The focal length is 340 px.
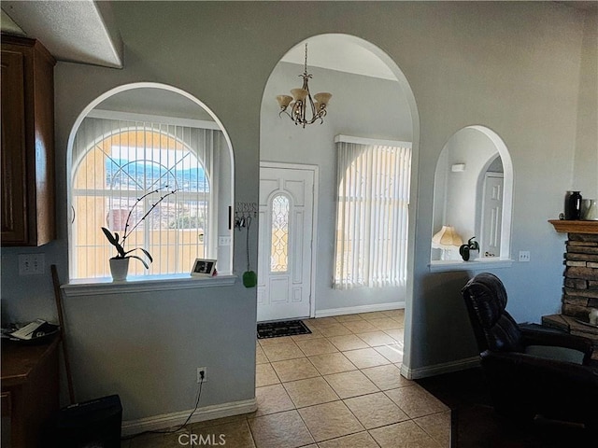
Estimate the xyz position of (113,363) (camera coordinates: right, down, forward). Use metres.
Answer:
(-1.19, 0.90, 2.20)

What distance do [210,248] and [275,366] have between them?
1667 millimetres

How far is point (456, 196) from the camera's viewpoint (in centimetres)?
516

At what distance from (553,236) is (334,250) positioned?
7.99ft

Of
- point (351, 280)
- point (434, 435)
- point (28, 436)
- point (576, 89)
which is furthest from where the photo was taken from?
point (351, 280)

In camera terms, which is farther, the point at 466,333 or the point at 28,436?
the point at 466,333

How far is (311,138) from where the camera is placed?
14.5 ft

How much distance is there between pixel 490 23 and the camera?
3.12 meters

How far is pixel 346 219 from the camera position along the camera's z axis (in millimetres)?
4648

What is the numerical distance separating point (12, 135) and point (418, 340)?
3.19m

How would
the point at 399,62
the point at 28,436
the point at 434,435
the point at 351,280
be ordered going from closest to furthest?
the point at 28,436
the point at 434,435
the point at 399,62
the point at 351,280

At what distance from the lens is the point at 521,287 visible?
11.3 feet

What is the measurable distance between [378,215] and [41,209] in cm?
390

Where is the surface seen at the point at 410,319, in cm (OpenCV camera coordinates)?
(98, 84, 303)

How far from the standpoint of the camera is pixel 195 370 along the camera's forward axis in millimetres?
2385

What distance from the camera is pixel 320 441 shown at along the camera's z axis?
2.22 m

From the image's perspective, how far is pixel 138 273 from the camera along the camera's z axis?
3967 millimetres

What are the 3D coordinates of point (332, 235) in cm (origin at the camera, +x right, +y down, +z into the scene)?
(45, 16, 464)

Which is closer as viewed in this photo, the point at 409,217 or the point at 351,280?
the point at 409,217

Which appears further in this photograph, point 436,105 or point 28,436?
point 436,105

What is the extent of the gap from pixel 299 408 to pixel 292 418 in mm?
132

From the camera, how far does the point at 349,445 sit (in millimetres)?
2189

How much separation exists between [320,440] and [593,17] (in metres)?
4.70
